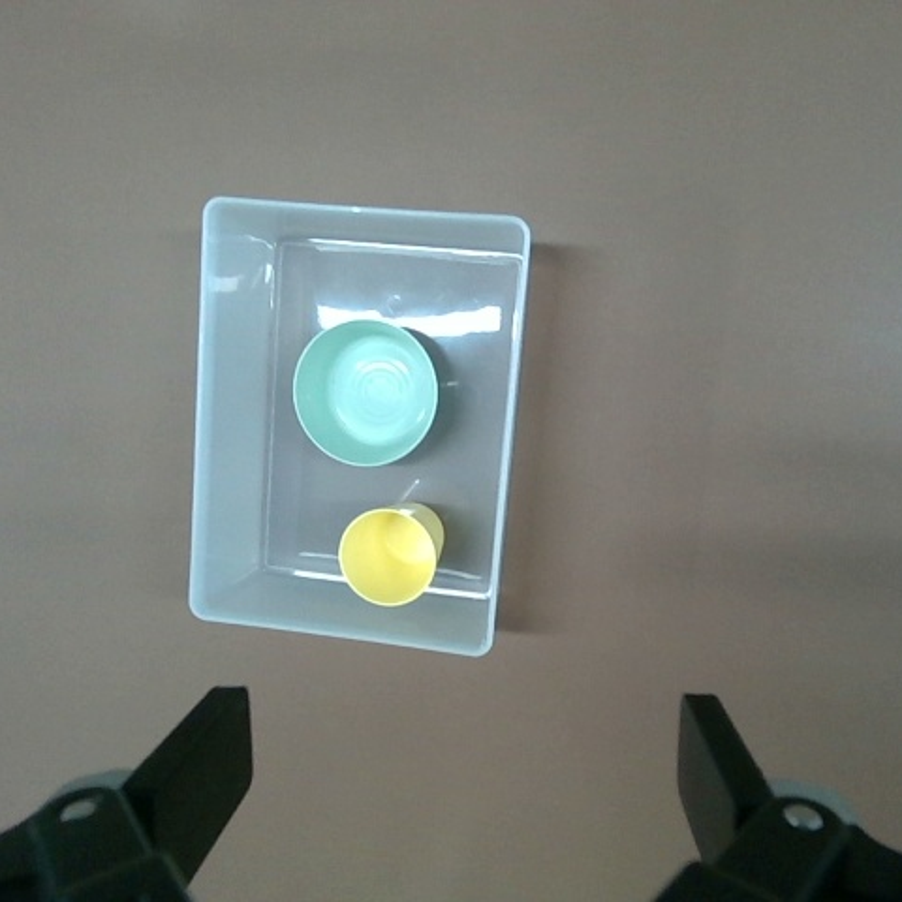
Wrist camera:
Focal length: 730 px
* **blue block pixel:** Not in view
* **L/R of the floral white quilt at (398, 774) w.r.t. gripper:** Can't see any floral white quilt
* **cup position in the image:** (391, 557)
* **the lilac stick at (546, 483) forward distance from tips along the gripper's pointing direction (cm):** Not found
